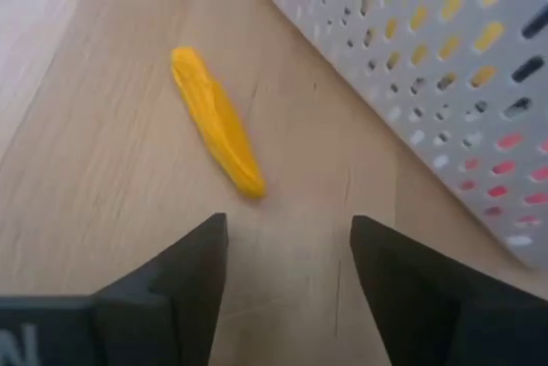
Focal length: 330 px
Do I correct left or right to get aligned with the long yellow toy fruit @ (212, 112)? The answer is left.
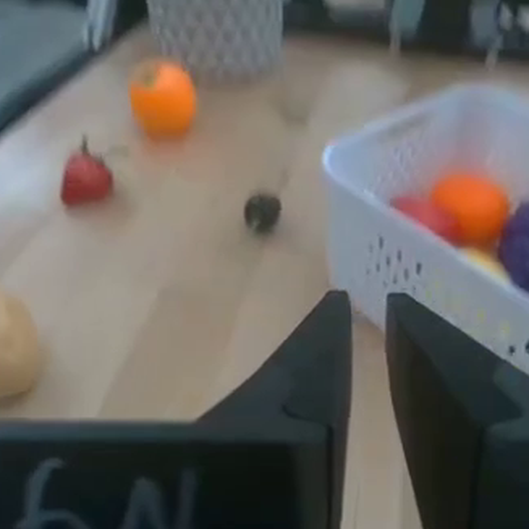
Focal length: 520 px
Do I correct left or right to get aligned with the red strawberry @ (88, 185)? The answer is left.
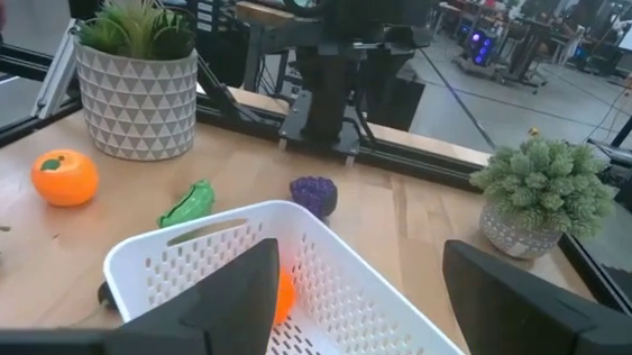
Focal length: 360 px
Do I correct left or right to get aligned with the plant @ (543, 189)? The answer is right.
